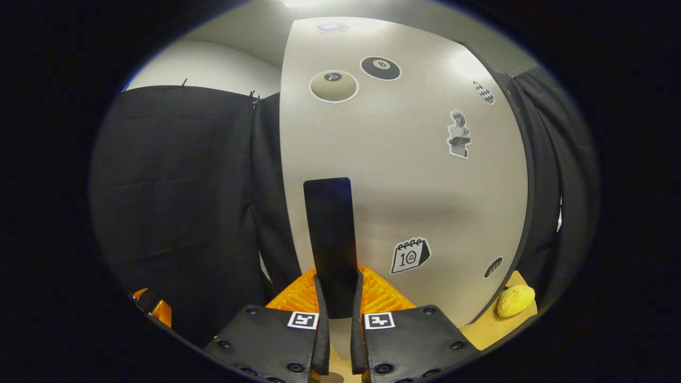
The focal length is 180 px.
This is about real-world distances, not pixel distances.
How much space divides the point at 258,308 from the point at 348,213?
0.284 ft

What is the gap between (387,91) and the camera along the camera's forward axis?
0.137 m

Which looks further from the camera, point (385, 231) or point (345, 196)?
point (385, 231)

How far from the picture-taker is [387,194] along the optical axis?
0.139m

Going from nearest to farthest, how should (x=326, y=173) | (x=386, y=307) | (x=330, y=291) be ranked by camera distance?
(x=386, y=307) → (x=330, y=291) → (x=326, y=173)

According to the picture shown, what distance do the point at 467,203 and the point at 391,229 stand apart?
0.089 meters

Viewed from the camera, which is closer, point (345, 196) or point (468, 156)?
point (345, 196)

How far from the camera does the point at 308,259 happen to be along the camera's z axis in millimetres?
141

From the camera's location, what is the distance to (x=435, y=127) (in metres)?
0.135

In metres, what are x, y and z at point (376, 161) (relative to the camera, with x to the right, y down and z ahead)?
(0.030, -0.032, 0.138)

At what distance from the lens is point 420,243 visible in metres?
0.142

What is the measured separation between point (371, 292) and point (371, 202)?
0.080 m

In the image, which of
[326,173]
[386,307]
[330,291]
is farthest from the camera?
[326,173]

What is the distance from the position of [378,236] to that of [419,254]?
0.049 metres

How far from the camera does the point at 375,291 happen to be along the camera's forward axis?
0.095m

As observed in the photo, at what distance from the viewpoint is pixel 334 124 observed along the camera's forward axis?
138mm

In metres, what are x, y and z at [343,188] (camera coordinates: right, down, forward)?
(0.002, -0.005, 0.107)

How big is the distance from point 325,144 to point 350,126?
0.029 meters

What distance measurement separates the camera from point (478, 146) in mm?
133

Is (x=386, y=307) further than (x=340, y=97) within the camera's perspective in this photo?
No

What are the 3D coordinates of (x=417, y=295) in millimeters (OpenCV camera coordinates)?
(86, 128, 146)

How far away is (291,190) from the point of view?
13.7 cm

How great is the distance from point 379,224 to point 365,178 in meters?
0.045
